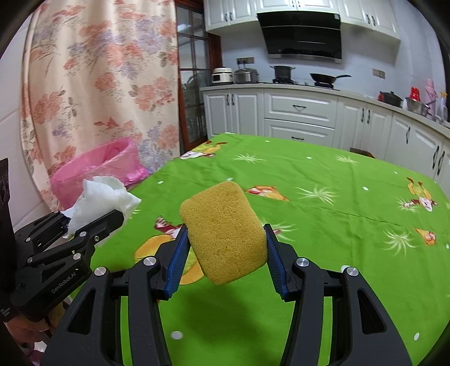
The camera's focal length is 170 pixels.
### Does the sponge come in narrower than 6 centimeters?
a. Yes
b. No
a

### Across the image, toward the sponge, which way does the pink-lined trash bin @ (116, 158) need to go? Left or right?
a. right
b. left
a

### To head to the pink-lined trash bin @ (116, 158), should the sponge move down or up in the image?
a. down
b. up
b

